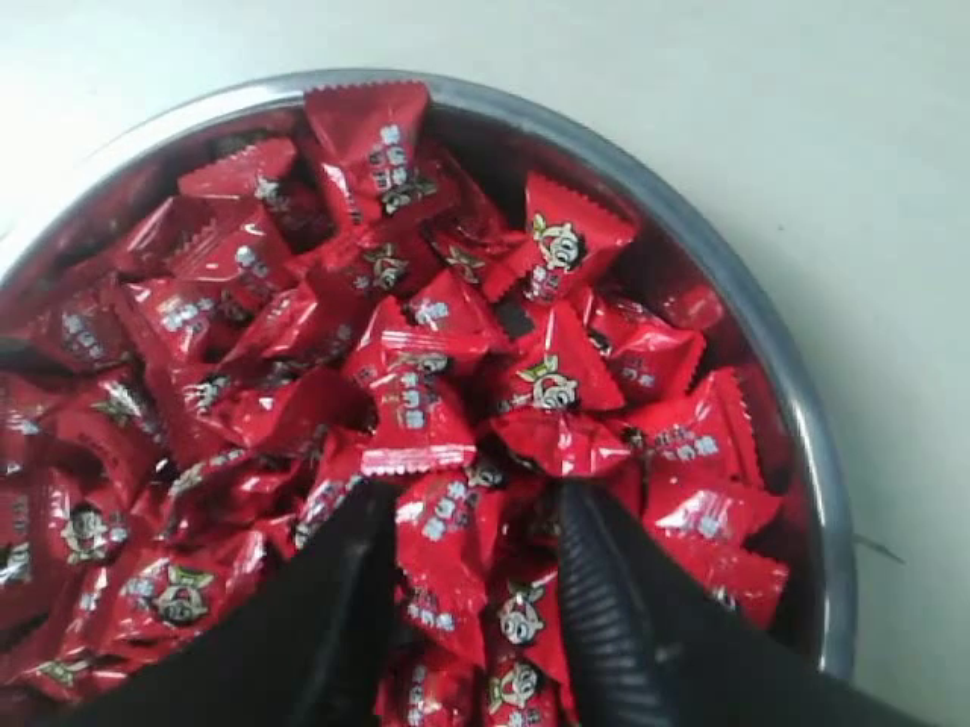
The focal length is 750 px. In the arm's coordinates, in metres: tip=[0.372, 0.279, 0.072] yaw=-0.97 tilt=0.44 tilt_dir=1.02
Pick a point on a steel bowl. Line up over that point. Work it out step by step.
Steel bowl: at (678, 268)
Spot straight below the gripper: (521, 474)
Gap right in the picture ≈ 0.037 m
Gap up in the picture ≈ 0.050 m
Picture right, in the arm's axes = (cos(yaw), sin(yaw)) = (cos(-0.97), sin(-0.97)) = (0.565, -0.825)
Picture up, in the arm's axes = (-sin(yaw), cos(yaw)) = (0.825, 0.565)
Move = gap right × picture right + gap up × picture up = 0.037 × (0.565, -0.825) + 0.050 × (0.825, 0.565) = (0.062, -0.002) m
Goal = tip + move = (0.372, 0.279) + (0.062, -0.002) = (0.434, 0.277) m
Distance to move = √(0.062² + (-0.002)²) = 0.062 m
Lined up before moving (within 0.02 m)? 0.062 ≥ 0.02, so no
